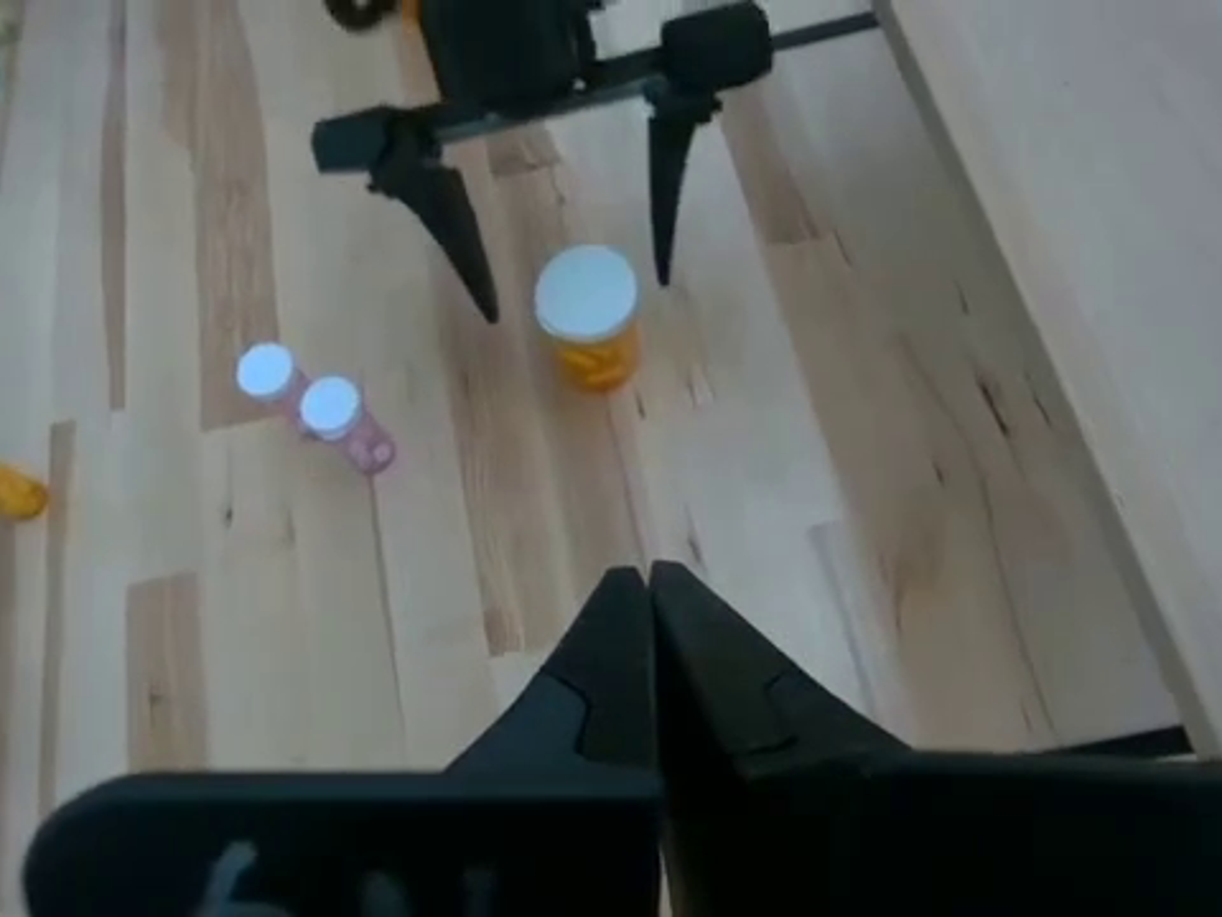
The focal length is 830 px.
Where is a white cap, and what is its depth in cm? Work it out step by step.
Location: (586, 291)
Opposite edges: (535, 294), (637, 294)
Apparent size = 637 − 535 = 102 px
Physical size ≈ 4.4 cm
Distance from the camera = focal length × physical size / apparent size = 830 × 4.4 / 102 = 35.8 cm
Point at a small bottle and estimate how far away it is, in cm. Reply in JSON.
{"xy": [337, 419], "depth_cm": 36.0}
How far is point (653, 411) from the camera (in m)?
0.41
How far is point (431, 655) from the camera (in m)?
0.38
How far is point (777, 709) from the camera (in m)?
0.07
